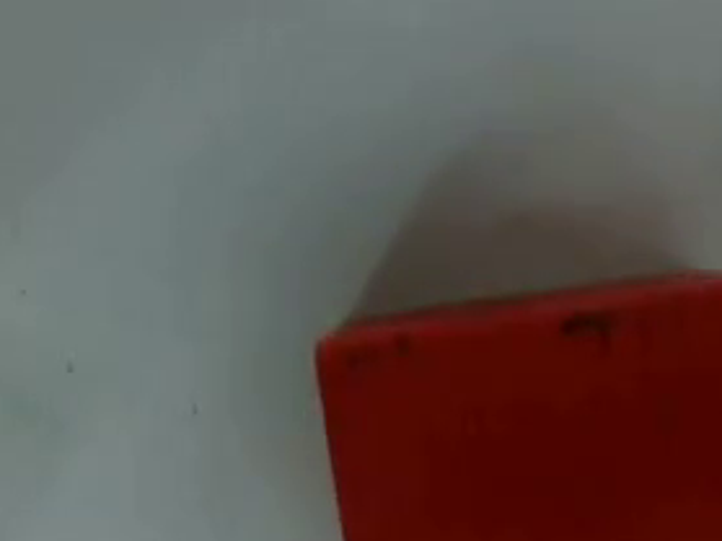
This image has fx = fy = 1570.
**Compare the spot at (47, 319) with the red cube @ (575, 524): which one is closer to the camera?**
the red cube @ (575, 524)

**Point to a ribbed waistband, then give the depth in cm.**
no ribbed waistband in this image

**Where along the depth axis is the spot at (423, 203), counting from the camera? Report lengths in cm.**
21.9 cm

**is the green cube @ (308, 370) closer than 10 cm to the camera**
no green cube visible

